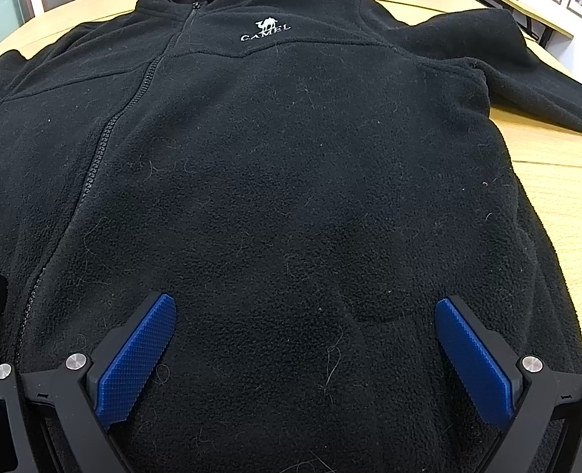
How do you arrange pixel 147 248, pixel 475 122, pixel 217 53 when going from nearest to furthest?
pixel 147 248, pixel 475 122, pixel 217 53

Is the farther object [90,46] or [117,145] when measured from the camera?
[90,46]

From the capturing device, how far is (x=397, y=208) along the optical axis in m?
0.131

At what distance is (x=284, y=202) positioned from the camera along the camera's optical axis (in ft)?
0.438

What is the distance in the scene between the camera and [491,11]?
0.227m

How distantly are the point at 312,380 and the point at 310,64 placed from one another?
0.661 ft

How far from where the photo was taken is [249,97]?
180mm

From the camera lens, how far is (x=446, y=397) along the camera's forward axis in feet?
0.290

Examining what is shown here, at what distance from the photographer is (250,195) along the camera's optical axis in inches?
5.35

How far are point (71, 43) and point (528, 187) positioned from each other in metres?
0.526

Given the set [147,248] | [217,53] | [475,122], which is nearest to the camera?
[147,248]

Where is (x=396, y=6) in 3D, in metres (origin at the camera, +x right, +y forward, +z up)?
(0.166, 0.376, 0.364)

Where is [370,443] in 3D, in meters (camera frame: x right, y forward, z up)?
(0.024, 0.080, -0.066)

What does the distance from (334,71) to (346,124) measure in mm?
62

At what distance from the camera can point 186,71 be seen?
8.12 inches

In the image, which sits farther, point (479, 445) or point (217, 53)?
point (217, 53)

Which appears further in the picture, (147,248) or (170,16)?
(170,16)

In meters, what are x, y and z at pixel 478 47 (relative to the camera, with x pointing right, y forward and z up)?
(0.194, 0.236, 0.193)

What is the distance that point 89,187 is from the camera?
5.70 inches

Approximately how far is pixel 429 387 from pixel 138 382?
9.3 cm

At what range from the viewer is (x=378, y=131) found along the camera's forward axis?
0.159 meters

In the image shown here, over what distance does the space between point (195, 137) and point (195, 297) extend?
3.63 inches

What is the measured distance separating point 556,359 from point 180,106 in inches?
9.62
